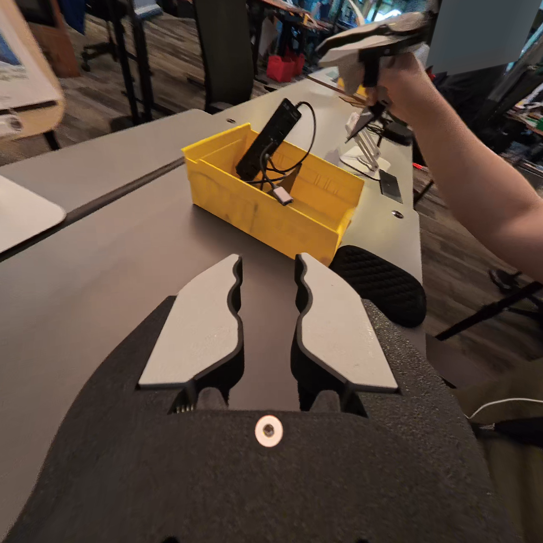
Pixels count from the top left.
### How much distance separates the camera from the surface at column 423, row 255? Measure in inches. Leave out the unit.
71.1

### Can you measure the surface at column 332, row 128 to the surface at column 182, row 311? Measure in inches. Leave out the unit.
47.4

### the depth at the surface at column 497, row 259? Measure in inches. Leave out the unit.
81.2

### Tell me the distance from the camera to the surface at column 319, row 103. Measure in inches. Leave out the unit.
49.0

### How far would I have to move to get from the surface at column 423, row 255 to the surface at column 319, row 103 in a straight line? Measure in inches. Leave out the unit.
53.2

